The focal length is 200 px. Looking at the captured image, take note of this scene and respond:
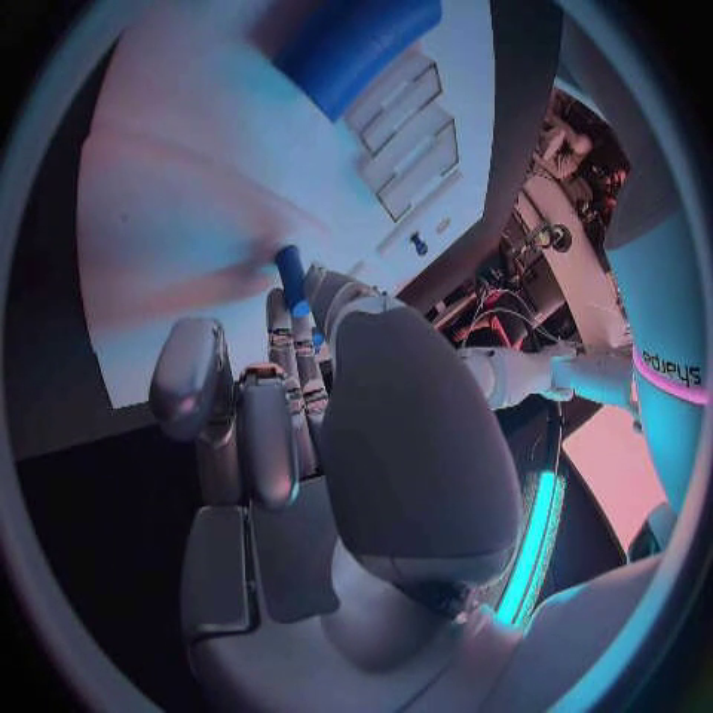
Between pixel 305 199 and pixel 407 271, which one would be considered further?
pixel 407 271

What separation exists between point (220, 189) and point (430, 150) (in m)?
0.13

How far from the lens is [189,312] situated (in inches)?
4.45

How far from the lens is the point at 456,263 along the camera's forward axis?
40.9cm

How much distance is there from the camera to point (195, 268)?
0.311 ft

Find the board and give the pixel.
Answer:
(178, 223)

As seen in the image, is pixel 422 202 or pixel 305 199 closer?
pixel 305 199

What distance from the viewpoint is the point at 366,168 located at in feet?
0.36

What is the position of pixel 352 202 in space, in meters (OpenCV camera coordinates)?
(0.001, -0.091, 0.132)

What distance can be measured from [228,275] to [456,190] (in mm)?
231

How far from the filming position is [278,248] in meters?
0.13

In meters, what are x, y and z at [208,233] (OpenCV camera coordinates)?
(-0.079, -0.054, 0.086)

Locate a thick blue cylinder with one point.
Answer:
(357, 45)

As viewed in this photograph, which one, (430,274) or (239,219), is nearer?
(239,219)

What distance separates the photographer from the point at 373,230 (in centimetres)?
17.1

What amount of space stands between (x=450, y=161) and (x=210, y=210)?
0.16 m

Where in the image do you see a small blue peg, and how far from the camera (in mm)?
(290, 277), 123 mm

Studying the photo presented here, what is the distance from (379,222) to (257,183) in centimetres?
11.3

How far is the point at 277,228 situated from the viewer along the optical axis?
11.4 centimetres

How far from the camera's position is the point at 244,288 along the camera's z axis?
0.14 m
